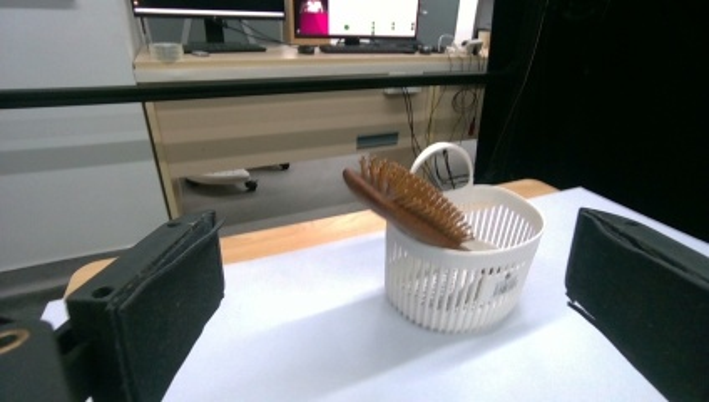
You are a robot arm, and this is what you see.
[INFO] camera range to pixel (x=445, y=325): 34.2cm
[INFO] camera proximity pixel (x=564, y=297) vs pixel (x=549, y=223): pixel (x=564, y=297)
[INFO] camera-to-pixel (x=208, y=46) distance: 148.2cm
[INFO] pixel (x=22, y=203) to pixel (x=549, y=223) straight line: 151.2cm
